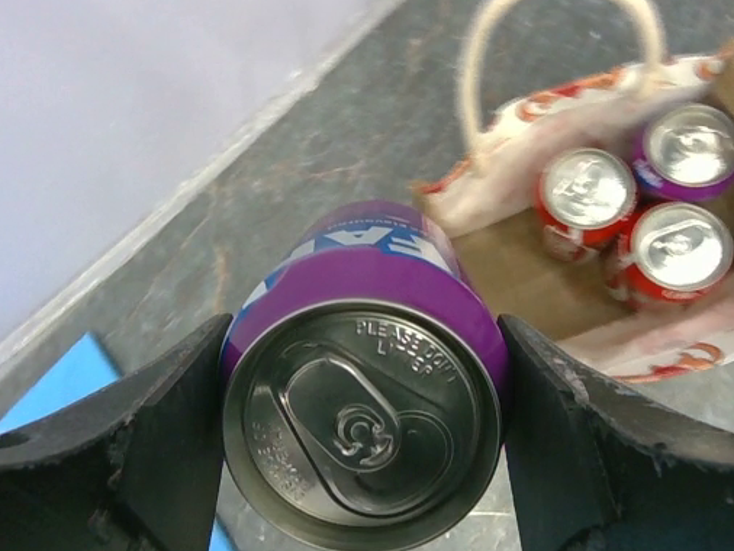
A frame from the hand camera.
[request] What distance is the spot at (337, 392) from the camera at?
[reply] 107 millimeters
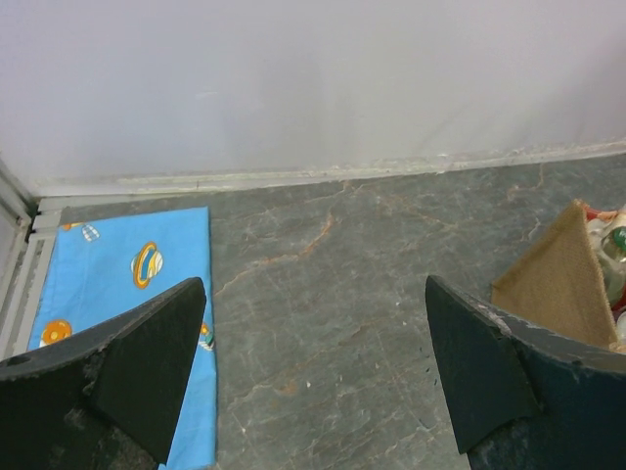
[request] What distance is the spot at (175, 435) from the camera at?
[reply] 337 millimeters
